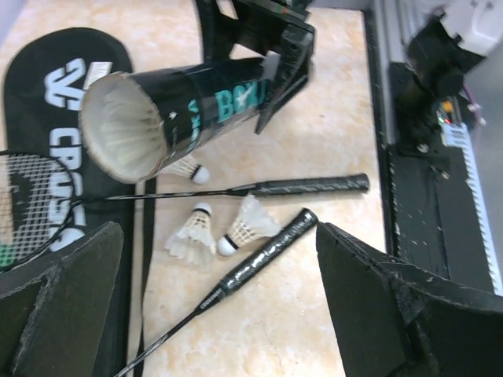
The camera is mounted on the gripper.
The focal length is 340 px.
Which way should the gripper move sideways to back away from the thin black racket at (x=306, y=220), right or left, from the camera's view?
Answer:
Left
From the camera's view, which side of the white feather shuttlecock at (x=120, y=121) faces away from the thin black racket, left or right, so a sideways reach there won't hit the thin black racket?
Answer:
Left
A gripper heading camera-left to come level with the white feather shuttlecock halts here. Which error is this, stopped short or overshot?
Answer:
Stopped short
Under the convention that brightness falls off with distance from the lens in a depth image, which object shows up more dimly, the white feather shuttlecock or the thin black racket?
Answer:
The thin black racket
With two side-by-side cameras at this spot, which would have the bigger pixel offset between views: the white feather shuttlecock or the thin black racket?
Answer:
The white feather shuttlecock
